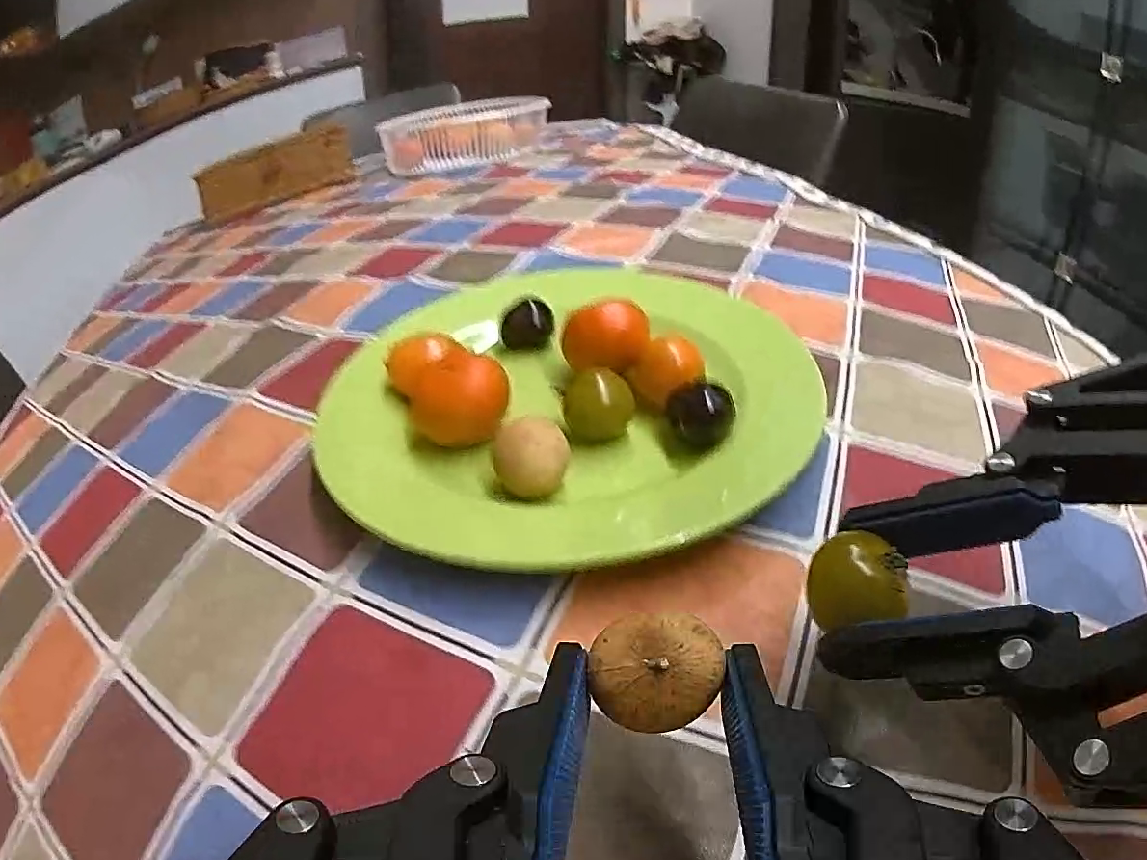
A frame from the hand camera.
[request] open gripper how much for the brown fruit at x=653, y=666? Measure in inches.
[reply] About 1.1 inches.
[request] Please give distance of the wooden box at x=305, y=162 from the green tomato at x=856, y=579. Measure in inches.
[reply] About 36.4 inches.
